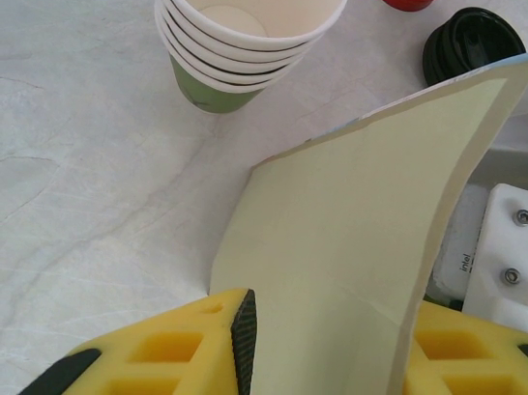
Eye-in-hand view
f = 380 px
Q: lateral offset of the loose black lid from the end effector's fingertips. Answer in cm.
Right by 16.5 centimeters.
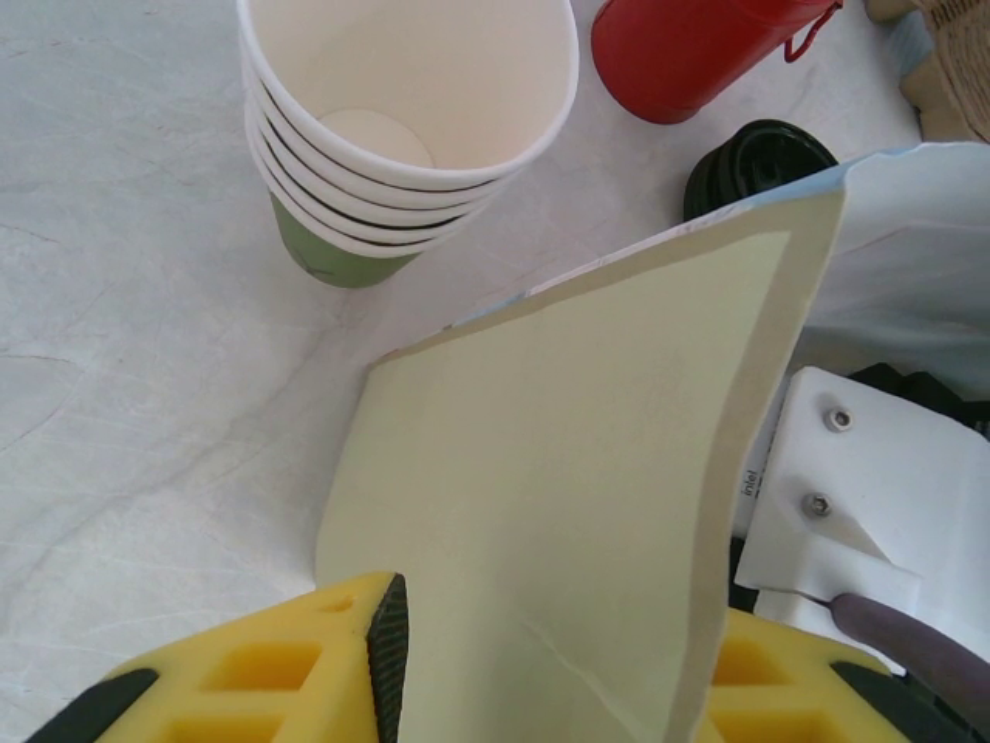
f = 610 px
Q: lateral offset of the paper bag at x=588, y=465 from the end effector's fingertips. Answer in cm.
Right by 1.4 centimeters.
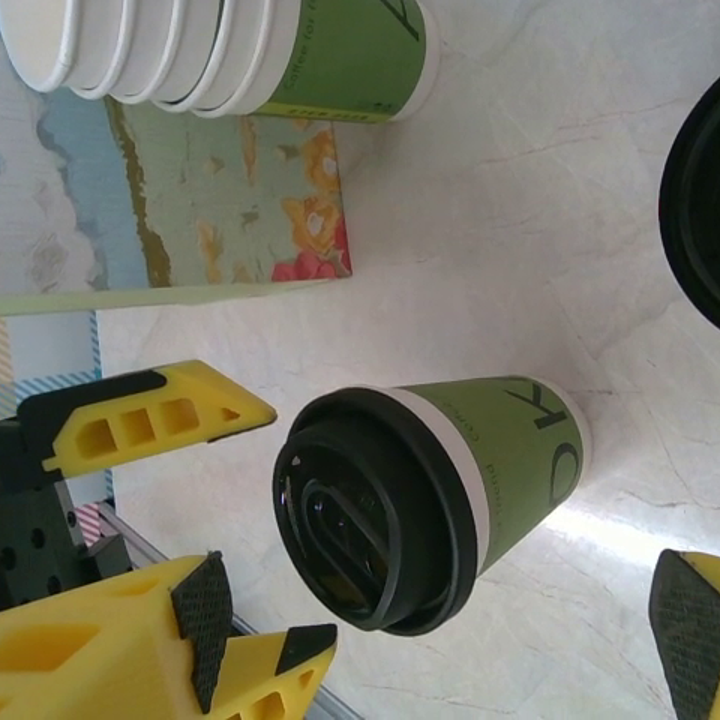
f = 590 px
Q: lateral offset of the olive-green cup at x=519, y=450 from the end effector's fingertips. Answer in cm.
Right by 3.1 centimeters.
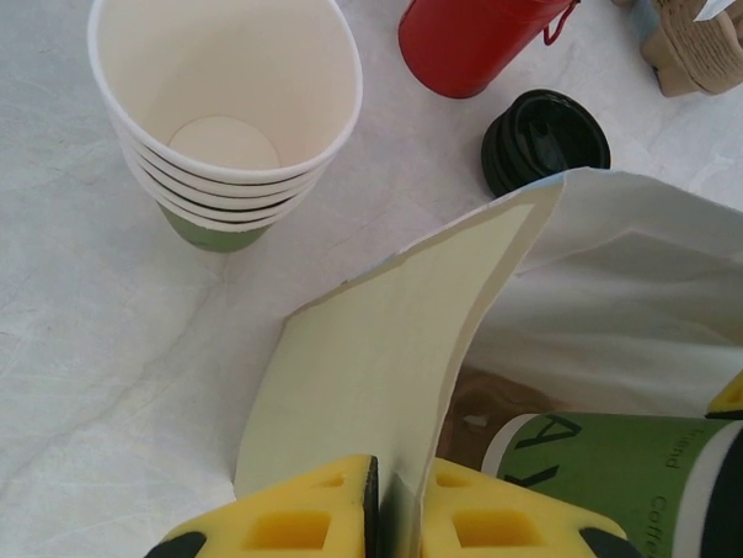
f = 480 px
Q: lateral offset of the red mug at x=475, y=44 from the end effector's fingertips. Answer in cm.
Right by 6.3 centimeters.
